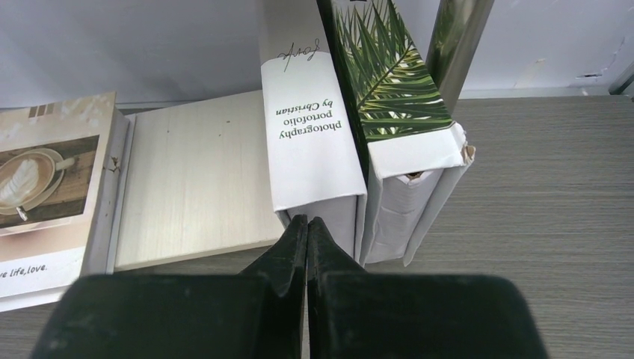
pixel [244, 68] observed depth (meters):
0.461
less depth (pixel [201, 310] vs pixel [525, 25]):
pixel [201, 310]
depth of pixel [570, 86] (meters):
0.453
